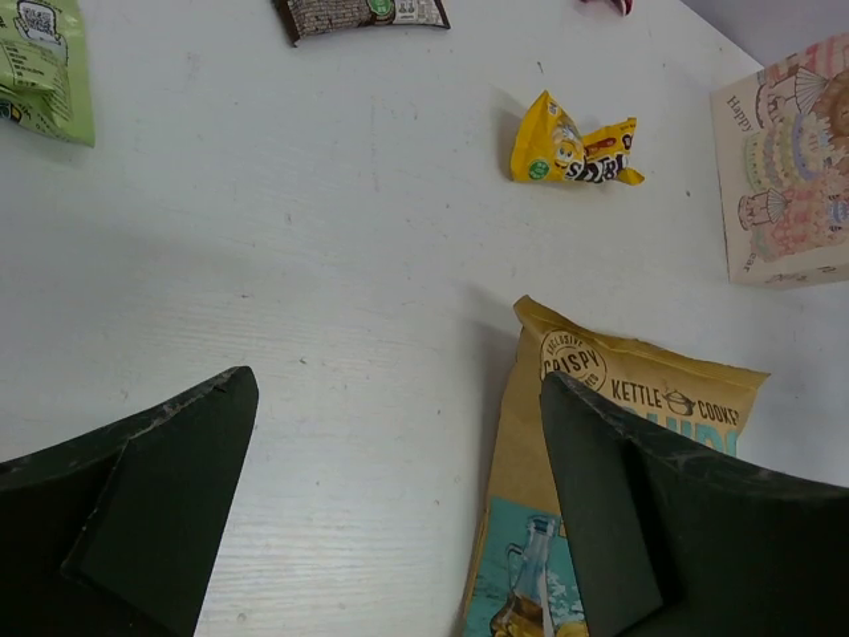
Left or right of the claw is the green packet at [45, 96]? Left
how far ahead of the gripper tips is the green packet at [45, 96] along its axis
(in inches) Approx. 5.5 in
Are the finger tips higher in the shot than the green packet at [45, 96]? No
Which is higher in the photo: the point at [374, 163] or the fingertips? The point at [374, 163]
